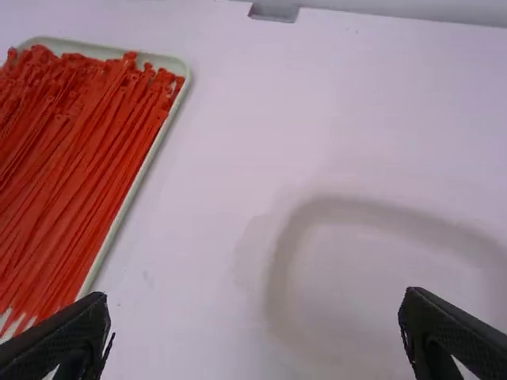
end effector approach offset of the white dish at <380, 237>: 16.0 cm
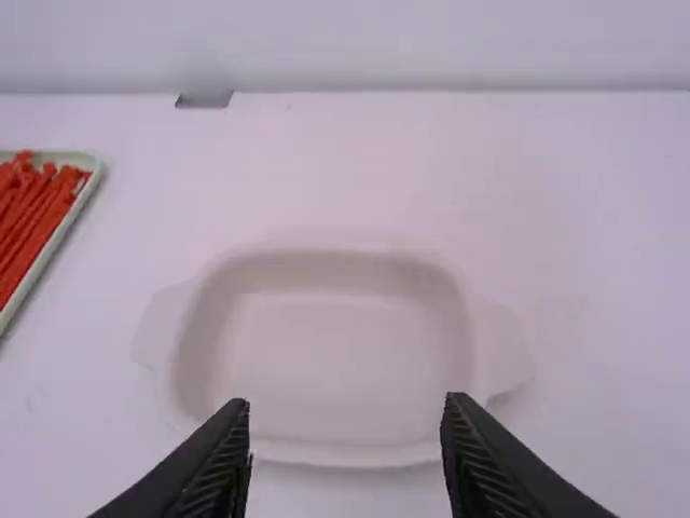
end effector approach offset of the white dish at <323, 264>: 20.9 cm
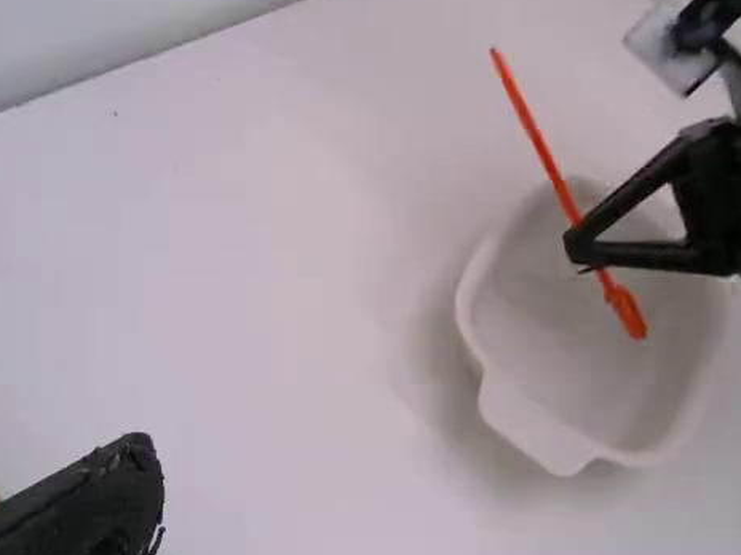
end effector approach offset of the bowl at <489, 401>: 15.4 cm
